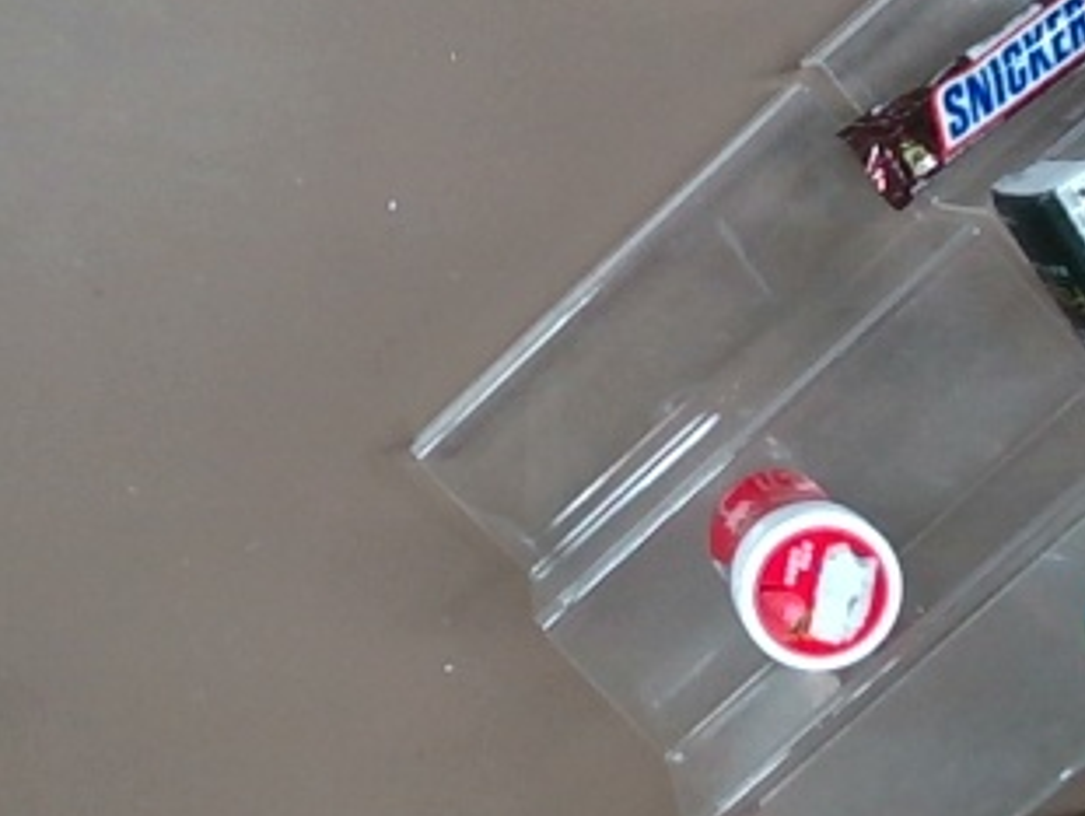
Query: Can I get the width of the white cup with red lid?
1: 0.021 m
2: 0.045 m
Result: 2
